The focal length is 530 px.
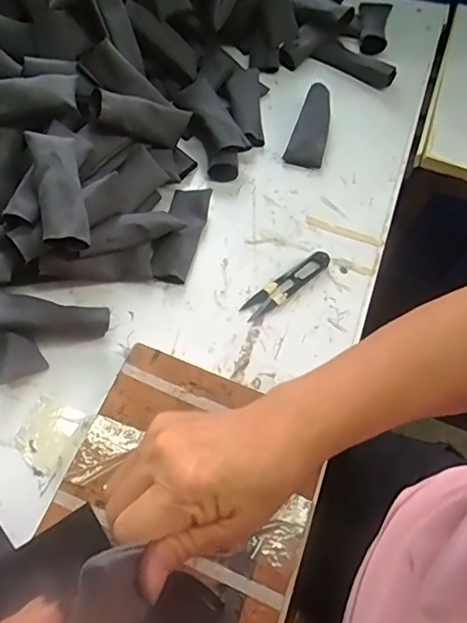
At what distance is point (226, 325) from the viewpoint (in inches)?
19.17

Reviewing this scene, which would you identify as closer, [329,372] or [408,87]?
[329,372]

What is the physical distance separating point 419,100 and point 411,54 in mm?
87

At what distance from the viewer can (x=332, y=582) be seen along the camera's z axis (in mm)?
509

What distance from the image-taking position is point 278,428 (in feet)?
0.940

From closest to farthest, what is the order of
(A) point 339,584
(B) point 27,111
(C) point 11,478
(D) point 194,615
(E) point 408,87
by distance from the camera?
(D) point 194,615
(C) point 11,478
(B) point 27,111
(A) point 339,584
(E) point 408,87

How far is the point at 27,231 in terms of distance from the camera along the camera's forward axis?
1.396 ft

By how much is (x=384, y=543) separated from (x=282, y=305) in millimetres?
206

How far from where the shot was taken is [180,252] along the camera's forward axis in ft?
1.629

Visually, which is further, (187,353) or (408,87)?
(408,87)

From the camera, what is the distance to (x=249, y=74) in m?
0.612

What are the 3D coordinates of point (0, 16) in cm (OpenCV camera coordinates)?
(-22.5, -28.5, 48.6)

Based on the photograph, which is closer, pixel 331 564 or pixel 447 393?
pixel 447 393

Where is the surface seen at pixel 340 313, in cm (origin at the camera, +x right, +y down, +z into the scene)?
(9.8, 0.1, 50.3)

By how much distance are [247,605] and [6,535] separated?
175 millimetres

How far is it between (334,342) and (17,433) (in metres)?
0.281

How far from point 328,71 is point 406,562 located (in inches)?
20.63

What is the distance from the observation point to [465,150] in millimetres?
598

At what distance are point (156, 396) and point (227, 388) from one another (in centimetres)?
5.9

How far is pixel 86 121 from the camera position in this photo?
1.625 feet

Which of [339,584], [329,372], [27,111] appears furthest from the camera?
[339,584]

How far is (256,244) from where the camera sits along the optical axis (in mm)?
530

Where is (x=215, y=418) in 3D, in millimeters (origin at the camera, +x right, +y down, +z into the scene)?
(-10, 57, 288)
